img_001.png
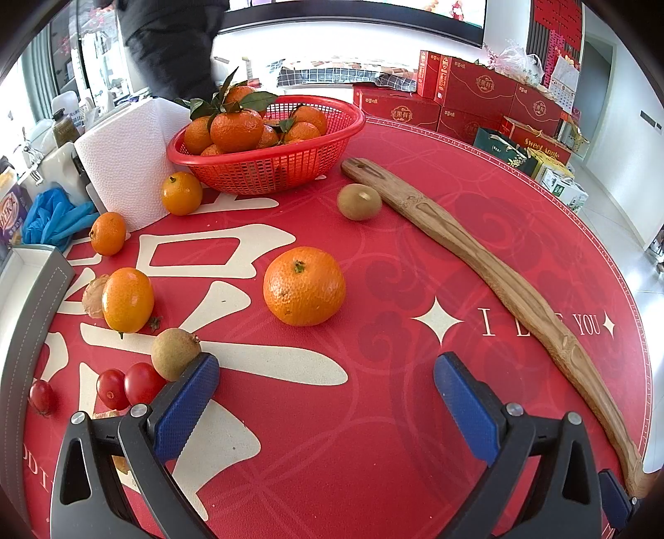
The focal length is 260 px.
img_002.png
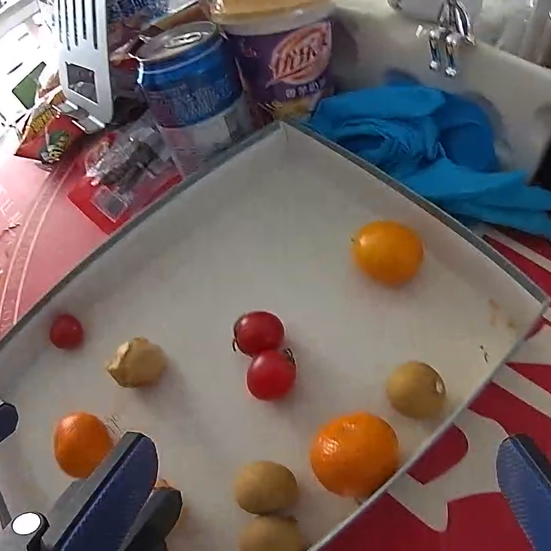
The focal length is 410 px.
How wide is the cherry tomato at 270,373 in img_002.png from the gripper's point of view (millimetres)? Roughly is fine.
Measured across, the cherry tomato at 270,373 in img_002.png comes to 24 mm.
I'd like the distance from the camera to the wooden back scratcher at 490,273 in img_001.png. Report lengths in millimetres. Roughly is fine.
From where the picture was taken, the wooden back scratcher at 490,273 in img_001.png is about 136 mm away.
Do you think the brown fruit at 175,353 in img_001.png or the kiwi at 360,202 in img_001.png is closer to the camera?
Comparing how far the brown fruit at 175,353 in img_001.png and the kiwi at 360,202 in img_001.png are from the camera, the nearer is the brown fruit.
